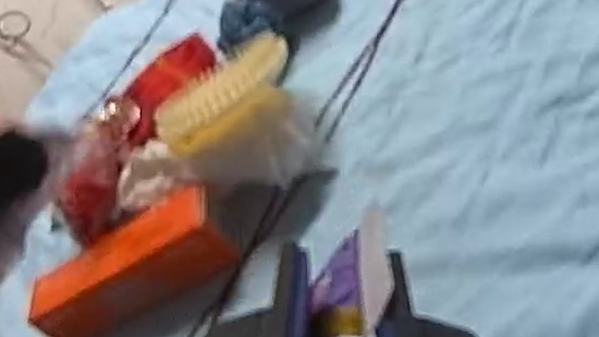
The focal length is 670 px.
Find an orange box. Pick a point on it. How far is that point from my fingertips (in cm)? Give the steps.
Where the fingertips would meet: at (341, 299), depth: about 12.9 cm
Orange box: at (170, 251), depth: about 22.7 cm
Forward = object depth - fingertip depth = 22.7 - 12.9 = 9.8 cm
Right of the fingertips: about -5.9 cm
Down from the fingertips: about 1.2 cm
Total distance = sqrt(forward^2 + right^2 + down^2) = sqrt(9.8^2 + (-5.9)^2 + 1.2^2) = 11.5 cm
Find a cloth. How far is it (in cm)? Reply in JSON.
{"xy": [551, 73], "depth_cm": 21.6}
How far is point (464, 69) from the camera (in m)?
0.242
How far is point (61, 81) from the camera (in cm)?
47.2
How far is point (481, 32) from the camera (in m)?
0.251
